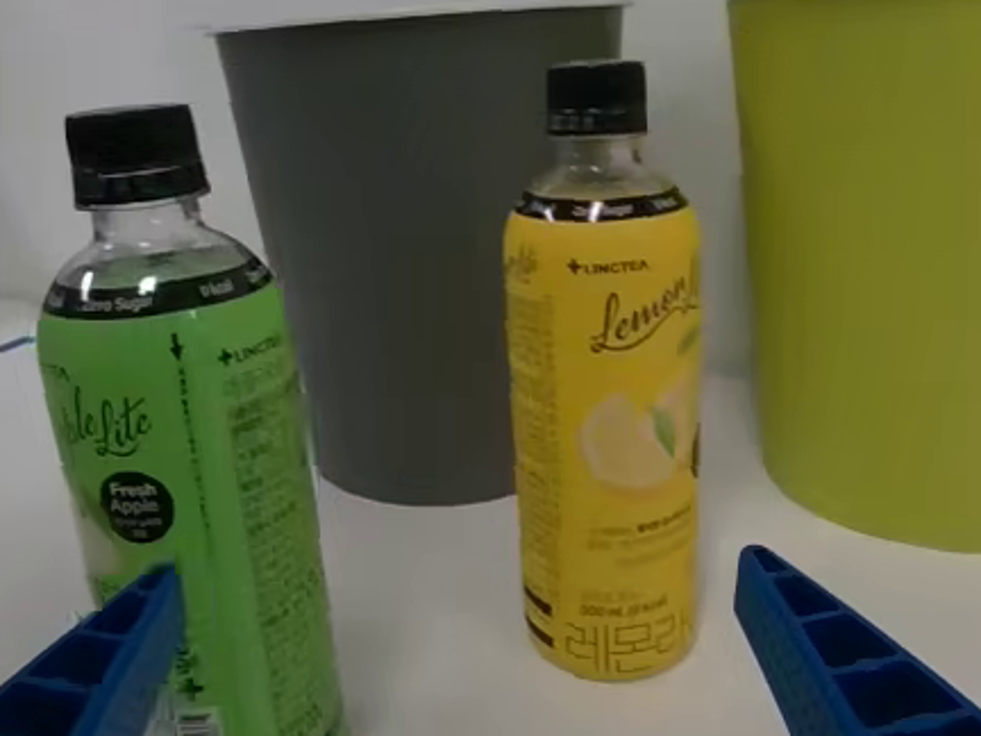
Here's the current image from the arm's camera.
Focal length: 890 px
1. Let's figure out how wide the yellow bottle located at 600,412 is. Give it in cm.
Something like 6 centimeters.
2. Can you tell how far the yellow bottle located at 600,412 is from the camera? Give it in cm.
27 centimeters or so.
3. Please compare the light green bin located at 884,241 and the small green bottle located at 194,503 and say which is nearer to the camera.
Closer: the small green bottle
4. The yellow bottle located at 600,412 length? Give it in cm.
It measures roughly 20 centimeters.
